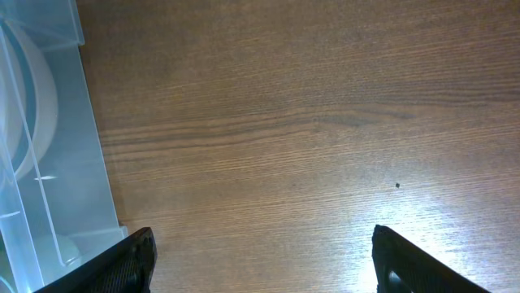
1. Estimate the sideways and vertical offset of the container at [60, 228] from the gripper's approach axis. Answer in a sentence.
In gripper coordinates, pointing the fingers straight at the container at [60, 228] calls for a shift of 23.0 cm left and 14.2 cm down.
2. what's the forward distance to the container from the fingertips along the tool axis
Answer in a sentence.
The container lies ahead of the gripper tips, along the gripper axis, by 16.3 cm.
